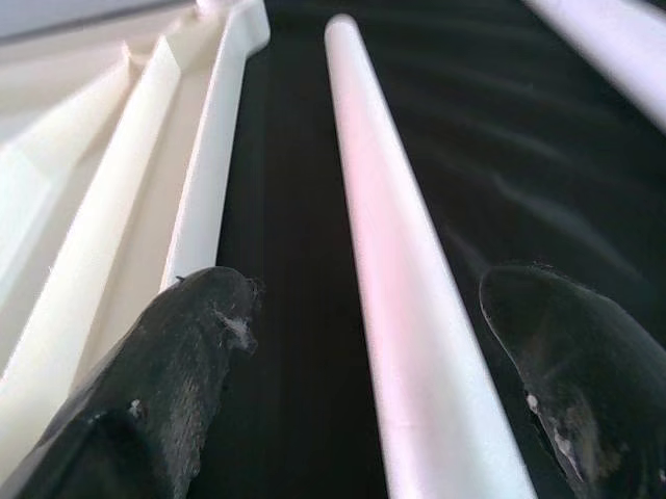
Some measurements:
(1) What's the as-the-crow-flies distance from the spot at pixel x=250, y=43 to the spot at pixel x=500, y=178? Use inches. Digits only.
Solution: 9.1
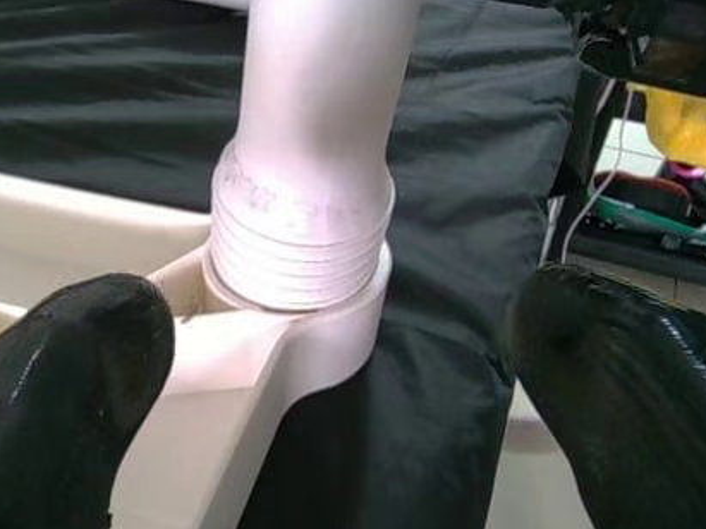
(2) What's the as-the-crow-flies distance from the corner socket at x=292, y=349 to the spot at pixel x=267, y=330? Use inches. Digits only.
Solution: 0.5
